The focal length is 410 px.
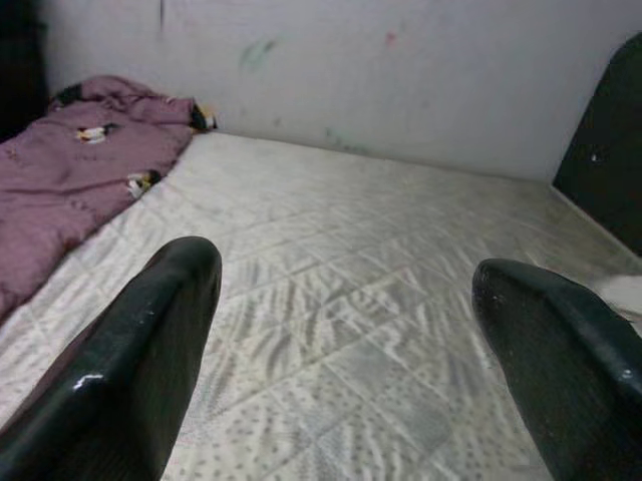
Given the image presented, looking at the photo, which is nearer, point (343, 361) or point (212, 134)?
point (343, 361)

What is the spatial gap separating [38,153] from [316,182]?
0.718m

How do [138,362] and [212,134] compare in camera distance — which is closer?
[138,362]

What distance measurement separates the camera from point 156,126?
1285 millimetres

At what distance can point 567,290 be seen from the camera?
76 millimetres

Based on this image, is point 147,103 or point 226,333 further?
point 147,103

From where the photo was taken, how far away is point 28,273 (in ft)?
2.168

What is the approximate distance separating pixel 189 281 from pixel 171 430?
2.8 cm

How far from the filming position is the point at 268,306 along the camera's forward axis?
2.326 feet

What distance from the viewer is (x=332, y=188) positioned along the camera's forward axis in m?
1.181

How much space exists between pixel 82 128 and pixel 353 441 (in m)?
1.148

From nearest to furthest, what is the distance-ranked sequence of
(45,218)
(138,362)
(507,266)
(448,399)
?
1. (138,362)
2. (507,266)
3. (448,399)
4. (45,218)

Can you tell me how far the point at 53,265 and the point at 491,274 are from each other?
31.18 inches

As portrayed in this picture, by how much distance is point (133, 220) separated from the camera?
0.881 m

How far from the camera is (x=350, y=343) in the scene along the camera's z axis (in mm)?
663

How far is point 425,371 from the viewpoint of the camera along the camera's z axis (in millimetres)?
636

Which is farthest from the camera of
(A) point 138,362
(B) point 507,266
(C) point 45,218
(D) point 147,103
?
(D) point 147,103

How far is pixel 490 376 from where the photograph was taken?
647mm

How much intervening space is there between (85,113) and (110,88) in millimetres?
142

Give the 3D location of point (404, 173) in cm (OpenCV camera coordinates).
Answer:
(27.8, -21.7, 137.9)

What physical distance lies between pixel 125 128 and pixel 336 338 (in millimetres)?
967

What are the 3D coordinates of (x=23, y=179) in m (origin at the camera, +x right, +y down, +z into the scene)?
(-0.666, -0.130, 0.912)

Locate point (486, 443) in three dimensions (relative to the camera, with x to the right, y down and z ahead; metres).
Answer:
(0.218, 0.274, 0.542)
